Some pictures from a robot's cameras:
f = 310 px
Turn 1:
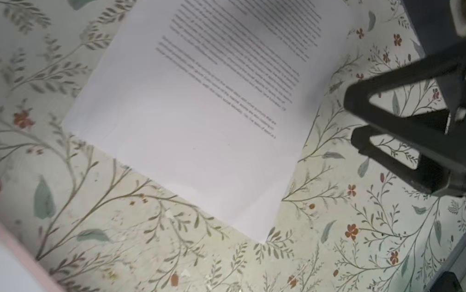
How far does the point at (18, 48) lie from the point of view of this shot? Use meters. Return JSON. {"answer_m": 0.256}
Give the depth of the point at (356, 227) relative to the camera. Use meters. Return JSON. {"answer_m": 0.363}
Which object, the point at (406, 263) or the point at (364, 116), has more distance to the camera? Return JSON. {"answer": "point at (406, 263)"}
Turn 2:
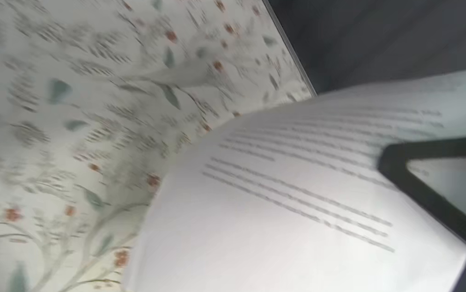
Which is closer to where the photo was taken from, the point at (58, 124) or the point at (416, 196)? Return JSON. {"answer": "point at (416, 196)"}
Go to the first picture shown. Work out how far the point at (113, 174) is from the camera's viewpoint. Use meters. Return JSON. {"answer_m": 0.265}
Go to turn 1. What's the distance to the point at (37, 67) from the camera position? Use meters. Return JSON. {"answer_m": 0.259}
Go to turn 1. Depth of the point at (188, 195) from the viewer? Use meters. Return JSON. {"answer_m": 0.288}
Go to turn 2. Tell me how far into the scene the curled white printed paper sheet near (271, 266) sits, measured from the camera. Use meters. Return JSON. {"answer_m": 0.192}
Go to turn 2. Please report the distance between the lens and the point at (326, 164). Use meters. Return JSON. {"answer_m": 0.199}
